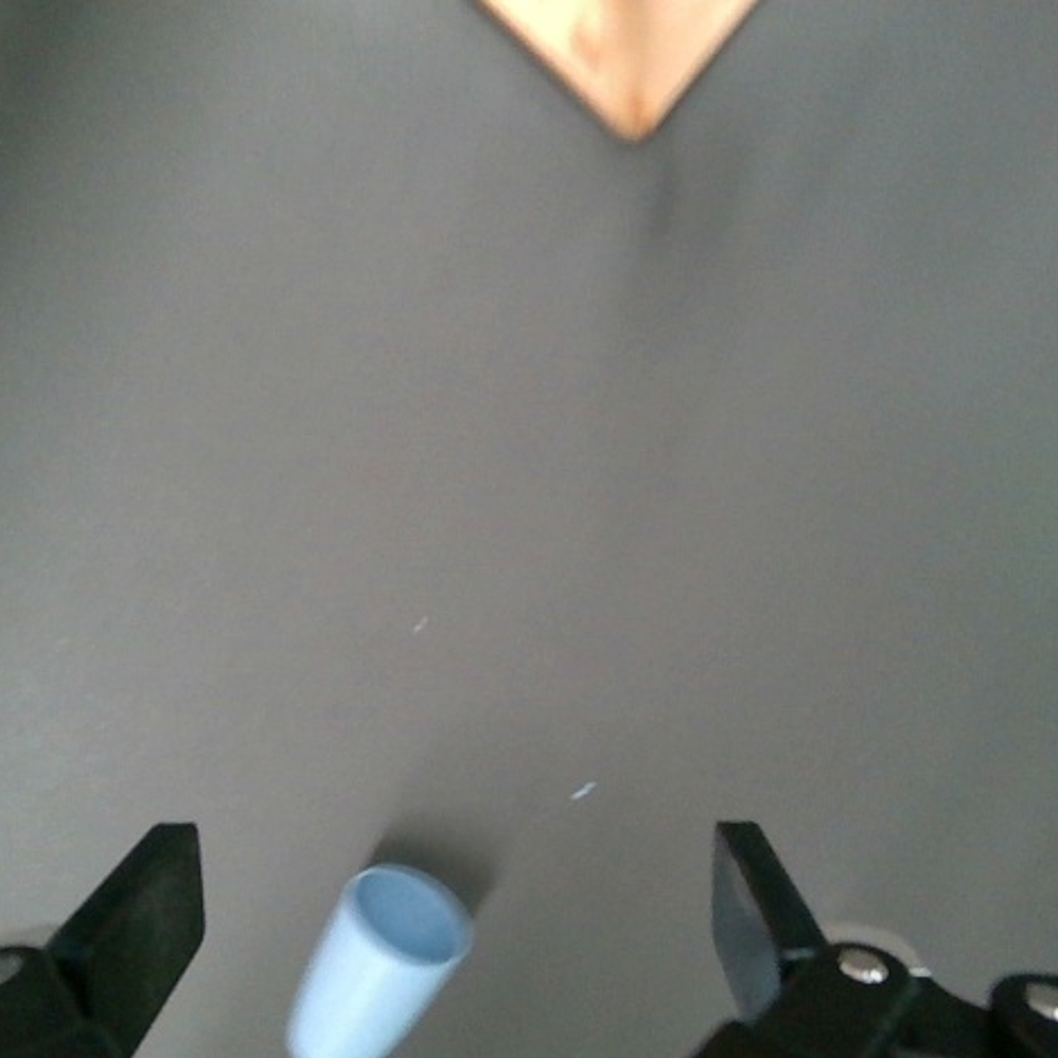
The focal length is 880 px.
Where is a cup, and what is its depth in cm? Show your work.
Pixel: (398, 930)
Edges: (320, 939), (420, 1013)
Size in the image = √((420 − 320)² + (1013 − 939)²) = 124 px
True size ≈ 7.1 cm
Depth = focal length × true size ÷ size in the image = 880 × 7.1 ÷ 124 = 50.4 cm
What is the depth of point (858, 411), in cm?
54.0
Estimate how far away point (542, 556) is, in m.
0.531
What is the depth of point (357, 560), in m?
0.518
